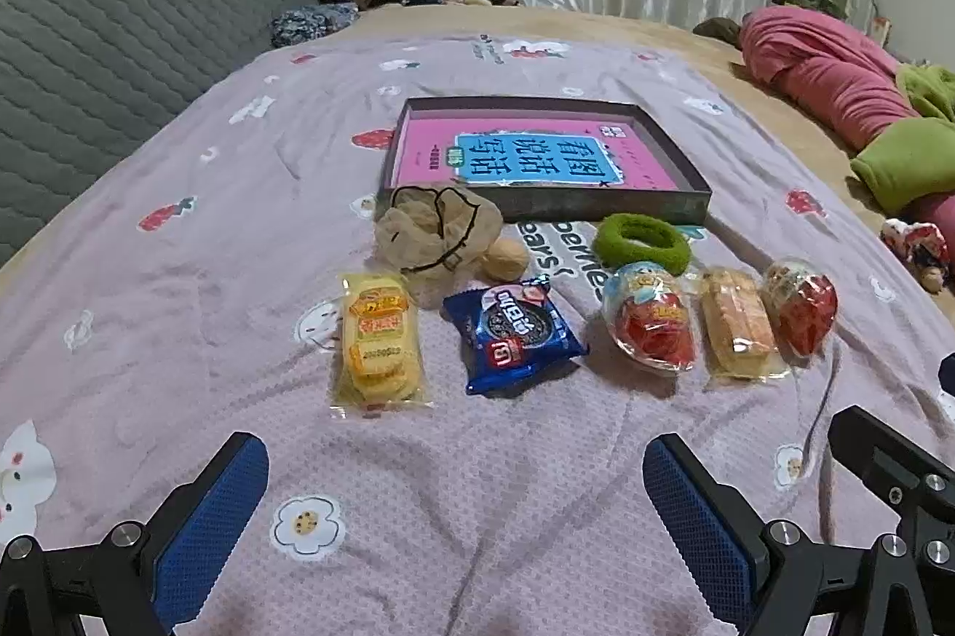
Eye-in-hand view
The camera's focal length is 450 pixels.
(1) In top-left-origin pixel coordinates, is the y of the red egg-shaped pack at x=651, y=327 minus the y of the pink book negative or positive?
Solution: positive
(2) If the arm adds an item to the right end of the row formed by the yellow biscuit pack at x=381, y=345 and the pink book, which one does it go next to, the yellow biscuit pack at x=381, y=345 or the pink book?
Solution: the pink book
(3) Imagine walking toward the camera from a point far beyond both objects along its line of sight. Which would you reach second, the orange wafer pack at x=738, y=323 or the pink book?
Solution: the orange wafer pack
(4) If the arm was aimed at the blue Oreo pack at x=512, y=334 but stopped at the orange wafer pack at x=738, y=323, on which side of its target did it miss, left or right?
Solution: right
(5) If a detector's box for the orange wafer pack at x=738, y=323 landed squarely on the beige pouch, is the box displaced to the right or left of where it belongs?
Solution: left
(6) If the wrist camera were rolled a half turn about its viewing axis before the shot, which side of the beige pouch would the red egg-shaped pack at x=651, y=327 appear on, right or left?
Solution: left
